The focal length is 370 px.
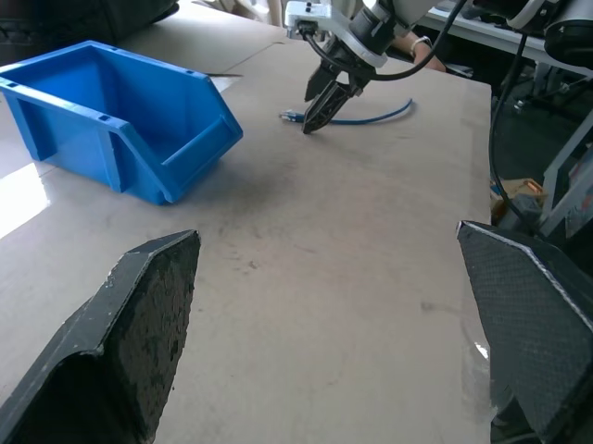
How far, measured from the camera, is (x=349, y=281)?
28.6 centimetres

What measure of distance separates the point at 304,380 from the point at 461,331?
123 millimetres

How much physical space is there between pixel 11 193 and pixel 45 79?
105 mm

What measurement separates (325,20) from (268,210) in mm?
188

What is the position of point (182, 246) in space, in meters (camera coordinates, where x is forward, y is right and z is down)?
(0.087, -0.028, 0.006)

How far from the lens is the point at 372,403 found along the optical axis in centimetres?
21.6

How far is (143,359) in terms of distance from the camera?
0.217 feet

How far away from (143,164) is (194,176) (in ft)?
0.159

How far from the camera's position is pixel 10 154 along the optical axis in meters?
0.352

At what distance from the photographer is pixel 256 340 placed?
23.8cm

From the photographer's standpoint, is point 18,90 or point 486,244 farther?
point 18,90

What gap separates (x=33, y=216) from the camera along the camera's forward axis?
296mm

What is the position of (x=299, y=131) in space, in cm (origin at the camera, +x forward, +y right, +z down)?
(44.8, 0.3, -11.1)

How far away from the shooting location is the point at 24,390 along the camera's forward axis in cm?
5.2

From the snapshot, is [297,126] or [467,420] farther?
[297,126]

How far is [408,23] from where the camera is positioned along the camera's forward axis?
1.155ft

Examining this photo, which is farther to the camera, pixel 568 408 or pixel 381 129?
pixel 381 129

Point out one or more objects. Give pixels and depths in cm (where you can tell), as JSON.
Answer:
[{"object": "cable", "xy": [371, 121]}, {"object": "bin", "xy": [120, 129], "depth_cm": 25.1}]
